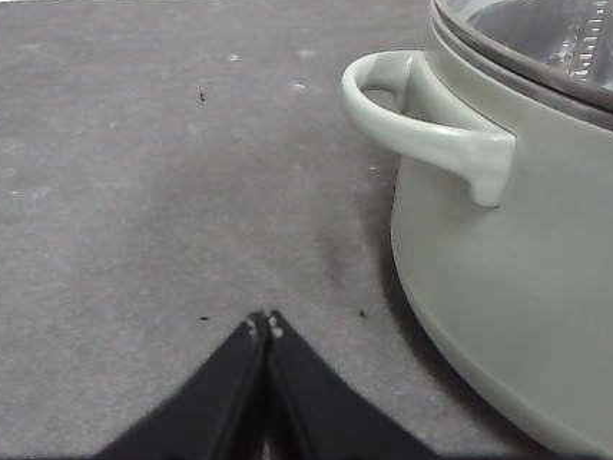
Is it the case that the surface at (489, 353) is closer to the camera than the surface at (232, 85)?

Yes

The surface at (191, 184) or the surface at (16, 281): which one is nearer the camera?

The surface at (16, 281)

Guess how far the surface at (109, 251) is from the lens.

~347 mm

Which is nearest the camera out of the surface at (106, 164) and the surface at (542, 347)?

The surface at (542, 347)

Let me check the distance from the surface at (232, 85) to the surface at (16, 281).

~261 mm

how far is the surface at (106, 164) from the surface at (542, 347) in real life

~301 mm

